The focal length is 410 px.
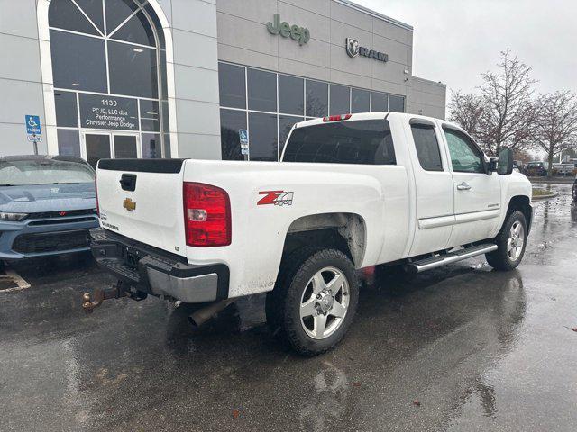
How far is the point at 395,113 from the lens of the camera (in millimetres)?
4211

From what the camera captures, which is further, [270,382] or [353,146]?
[353,146]

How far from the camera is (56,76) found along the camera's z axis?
13.2m

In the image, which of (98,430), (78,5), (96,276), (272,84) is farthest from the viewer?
(272,84)

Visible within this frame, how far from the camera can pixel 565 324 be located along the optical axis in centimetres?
406

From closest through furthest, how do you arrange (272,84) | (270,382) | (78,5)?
(270,382) < (78,5) < (272,84)

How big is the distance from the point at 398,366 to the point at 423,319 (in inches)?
43.8

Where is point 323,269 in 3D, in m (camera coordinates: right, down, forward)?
(0.28, 0.43, 3.30)

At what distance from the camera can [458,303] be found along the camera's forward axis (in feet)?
15.3

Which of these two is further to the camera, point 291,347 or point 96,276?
point 96,276

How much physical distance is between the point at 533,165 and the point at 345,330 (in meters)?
48.8

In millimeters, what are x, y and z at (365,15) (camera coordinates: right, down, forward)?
(4371, -11374, 23125)

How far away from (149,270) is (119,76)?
13969 millimetres

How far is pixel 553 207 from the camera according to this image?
15.0m

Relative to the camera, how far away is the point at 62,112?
1338 cm

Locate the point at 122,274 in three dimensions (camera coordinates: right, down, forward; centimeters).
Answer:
(-133, 47, 326)

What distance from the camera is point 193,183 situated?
103 inches

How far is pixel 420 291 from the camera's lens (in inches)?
202

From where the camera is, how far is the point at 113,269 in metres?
3.41

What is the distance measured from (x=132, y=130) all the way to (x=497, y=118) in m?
14.9

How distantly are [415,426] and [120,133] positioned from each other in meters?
14.8

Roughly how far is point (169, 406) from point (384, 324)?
223 cm
